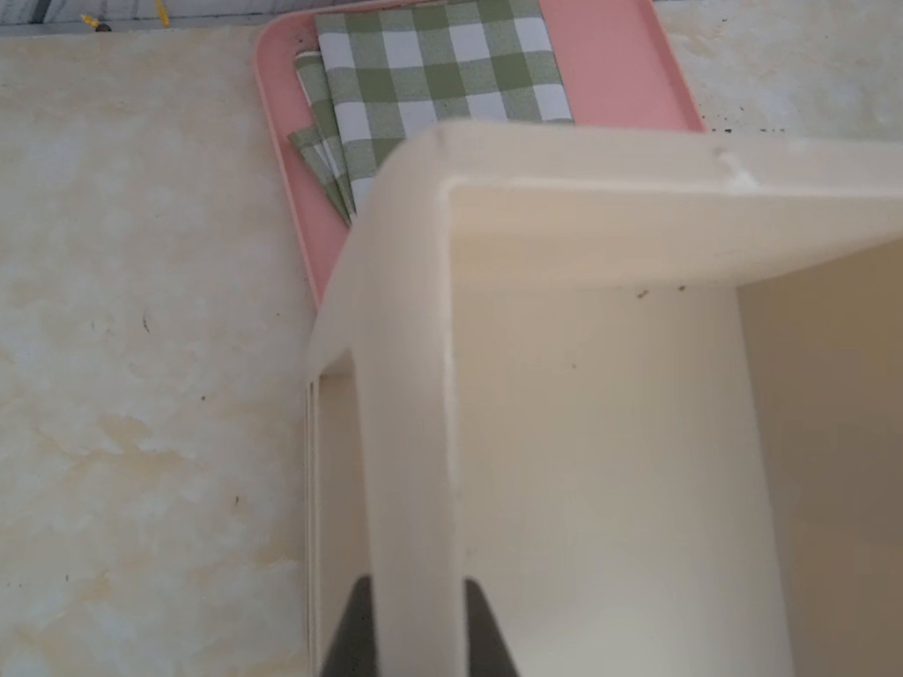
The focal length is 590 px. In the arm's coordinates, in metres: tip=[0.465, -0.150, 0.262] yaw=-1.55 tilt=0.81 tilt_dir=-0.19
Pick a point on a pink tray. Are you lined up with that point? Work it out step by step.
Pink tray: pixel (623, 80)
Going straight down, the gripper lands at: (398, 592)
Gap right in the picture ≈ 0.220 m
Gap up in the picture ≈ 0.269 m
Picture right, in the arm's axes = (cos(yaw), sin(yaw)) = (cos(-1.55), sin(-1.55)) = (0.021, -1.000)
Picture up, in the arm's axes = (-sin(yaw), cos(yaw)) = (1.000, 0.021)
Move = gap right × picture right + gap up × picture up = 0.220 × (0.021, -1.000) + 0.269 × (1.000, 0.021) = (0.274, -0.214) m
Target = tip + move = (0.465, -0.150) + (0.274, -0.214) = (0.739, -0.364) m
Length of the move = √(0.274² + (-0.214)²) = 0.348 m
Lined up (within 0.02 m)? 0.348 ≥ 0.02, so no
